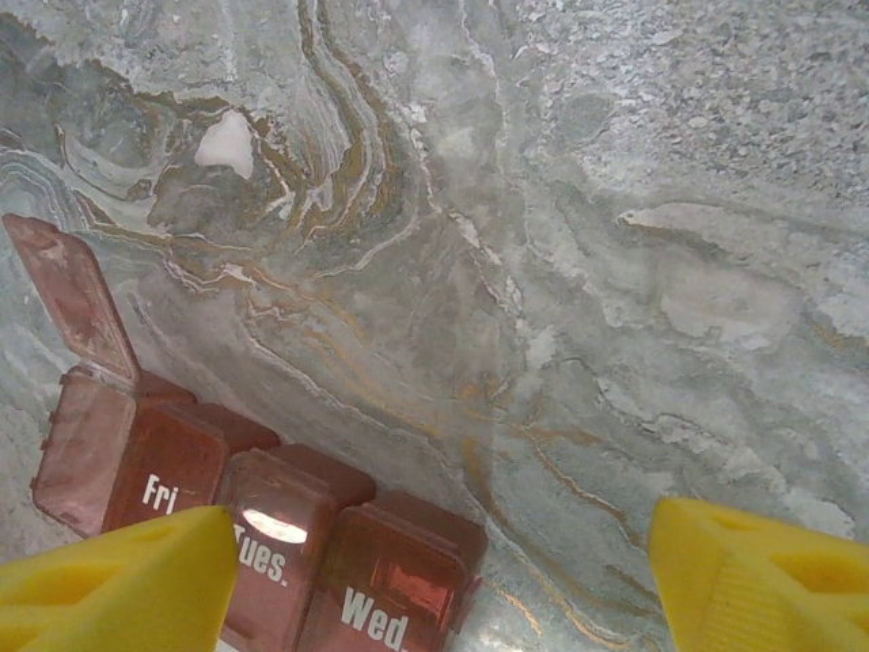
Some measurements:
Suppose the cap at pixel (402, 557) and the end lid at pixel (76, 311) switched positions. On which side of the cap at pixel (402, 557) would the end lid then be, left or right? right
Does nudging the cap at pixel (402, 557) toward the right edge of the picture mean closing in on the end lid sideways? no
